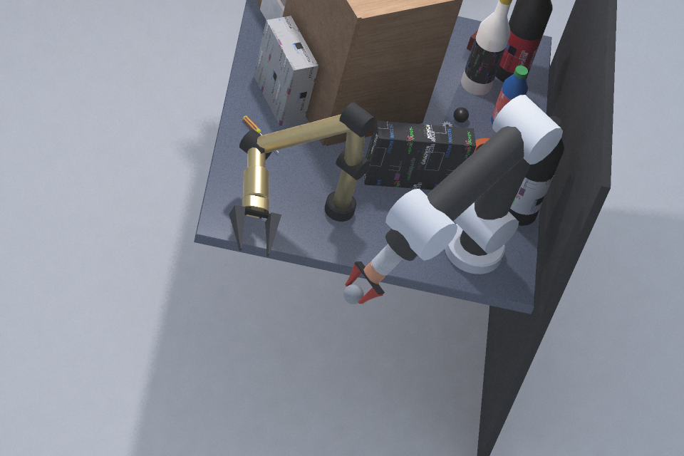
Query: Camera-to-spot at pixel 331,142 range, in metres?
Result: 4.60 metres.
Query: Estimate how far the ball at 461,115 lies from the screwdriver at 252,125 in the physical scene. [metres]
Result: 0.51 metres.
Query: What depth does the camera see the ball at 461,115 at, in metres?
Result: 4.70 metres.
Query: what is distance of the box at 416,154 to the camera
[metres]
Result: 4.47 metres.
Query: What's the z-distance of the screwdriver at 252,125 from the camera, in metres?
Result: 4.58 metres.
